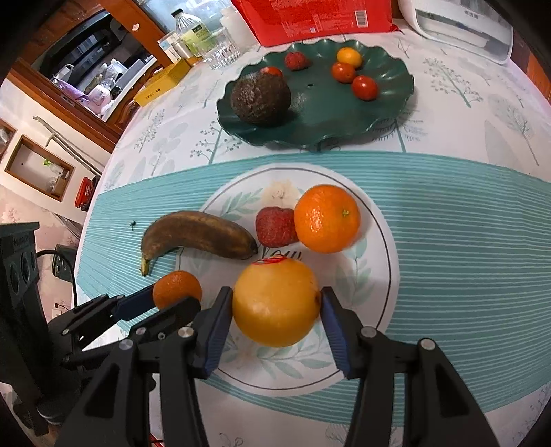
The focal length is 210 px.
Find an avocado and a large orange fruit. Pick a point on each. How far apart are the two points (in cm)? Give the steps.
Avocado: pixel (261, 97), depth ≈ 16.7 cm
Large orange fruit: pixel (328, 219), depth ≈ 12.2 cm
Offset across the image ≈ 13.0 cm
Depth offset = 16.7 − 12.2 = 4.5 cm
Total distance = √(offset across the image² + depth offset²) = √(13.0² + 4.5²) = 13.8 cm
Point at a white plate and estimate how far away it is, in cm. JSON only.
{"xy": [362, 273], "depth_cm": 14.0}
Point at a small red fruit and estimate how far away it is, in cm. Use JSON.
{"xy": [364, 87], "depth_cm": 16.0}
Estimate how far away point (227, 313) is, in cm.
10.1
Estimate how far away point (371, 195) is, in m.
0.15
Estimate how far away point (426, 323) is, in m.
0.11
